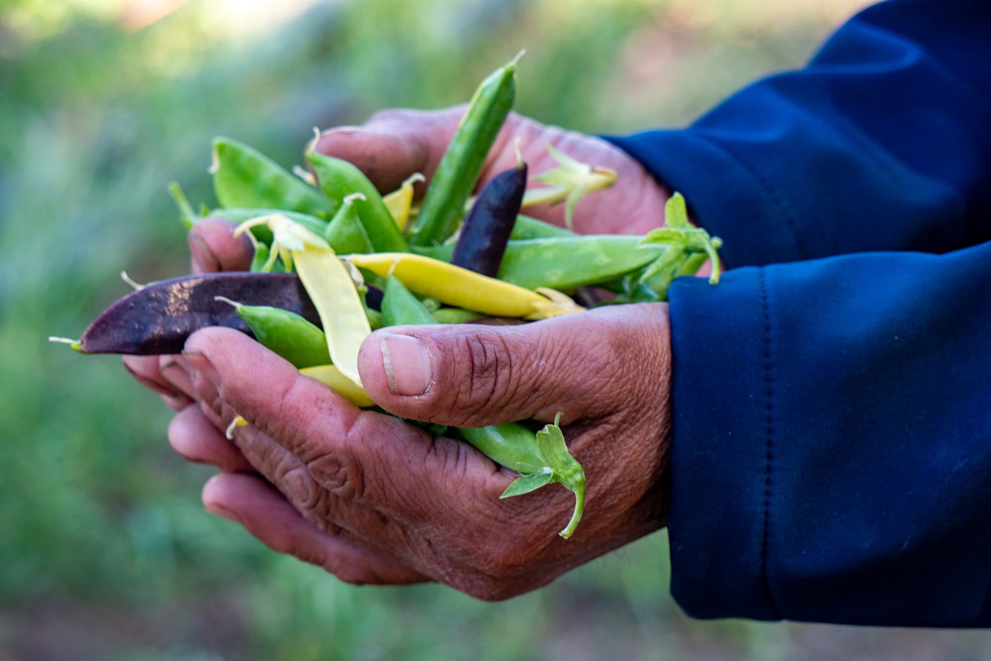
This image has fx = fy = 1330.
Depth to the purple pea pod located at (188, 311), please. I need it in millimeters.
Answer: 375 mm.
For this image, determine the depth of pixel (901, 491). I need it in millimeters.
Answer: 353 mm.
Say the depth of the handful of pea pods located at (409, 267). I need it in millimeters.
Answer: 382 mm.
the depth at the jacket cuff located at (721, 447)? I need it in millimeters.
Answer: 356 mm.
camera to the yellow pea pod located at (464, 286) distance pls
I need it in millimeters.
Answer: 385 mm.
